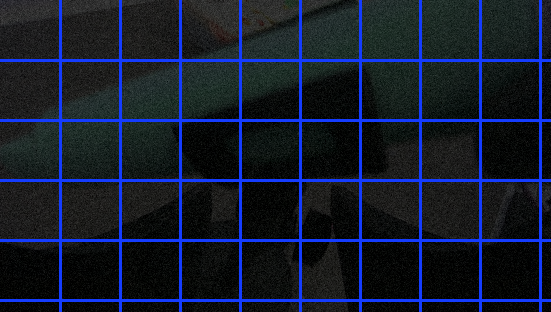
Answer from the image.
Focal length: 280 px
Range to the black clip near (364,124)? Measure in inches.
approx. 2.1 inches
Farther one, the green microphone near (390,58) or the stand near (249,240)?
the stand
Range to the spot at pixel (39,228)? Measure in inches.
approx. 9.8 inches
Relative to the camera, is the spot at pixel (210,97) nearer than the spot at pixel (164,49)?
yes
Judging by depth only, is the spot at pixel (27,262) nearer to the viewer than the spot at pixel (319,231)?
yes
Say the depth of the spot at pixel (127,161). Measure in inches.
approx. 3.1 inches
